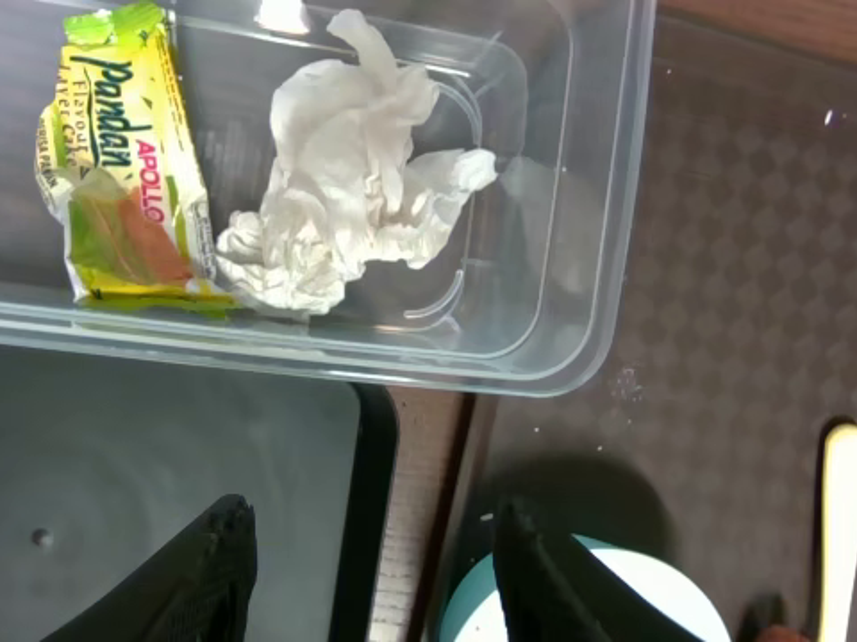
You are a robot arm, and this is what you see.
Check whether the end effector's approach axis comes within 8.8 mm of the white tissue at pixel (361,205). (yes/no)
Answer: no
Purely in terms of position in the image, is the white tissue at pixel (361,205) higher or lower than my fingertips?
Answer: higher
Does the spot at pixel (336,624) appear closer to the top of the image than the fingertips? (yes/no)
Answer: no
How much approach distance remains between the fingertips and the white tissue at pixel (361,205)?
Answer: 128 mm
